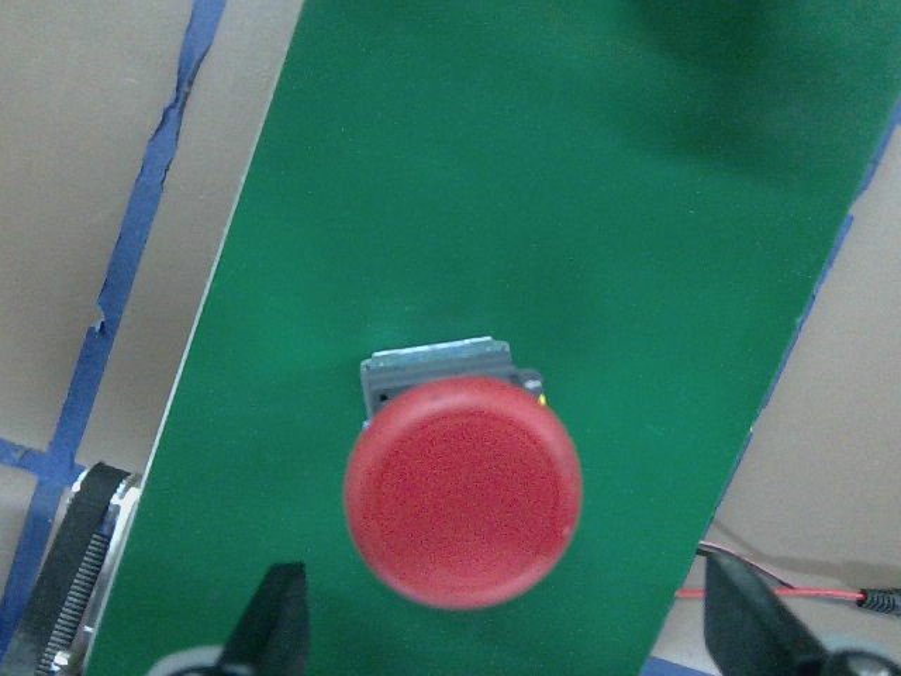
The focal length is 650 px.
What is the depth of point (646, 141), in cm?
16.8
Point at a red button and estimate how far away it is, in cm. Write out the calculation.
Position in the image: (465, 479)
Opposite edges: (345, 492), (580, 492)
Span in the image = 580 - 345 = 235 px
Physical span ≈ 4.7 cm
Depth = focal length × physical span / span in the image = 650 × 4.7 / 235 = 13.0 cm
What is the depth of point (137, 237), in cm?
23.3
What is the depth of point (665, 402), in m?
0.177
